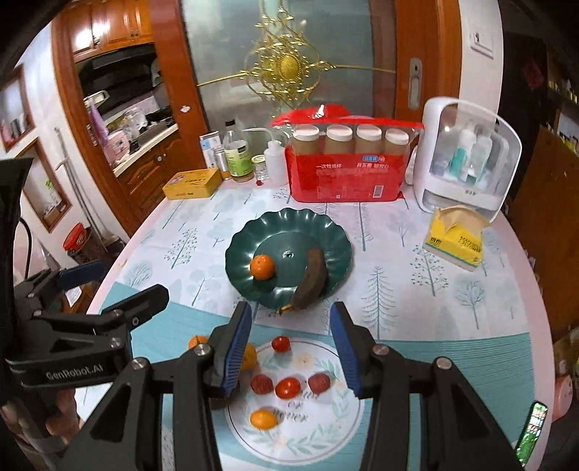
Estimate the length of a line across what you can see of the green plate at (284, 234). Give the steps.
Physical size: about 24.3 cm
Edges: (226, 273), (348, 240)
Size in the image = sqrt((348 - 226)^2 + (273 - 240)^2) = 126 px
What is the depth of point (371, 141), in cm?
40.0
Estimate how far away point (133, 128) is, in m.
1.125
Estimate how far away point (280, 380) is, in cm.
28.8
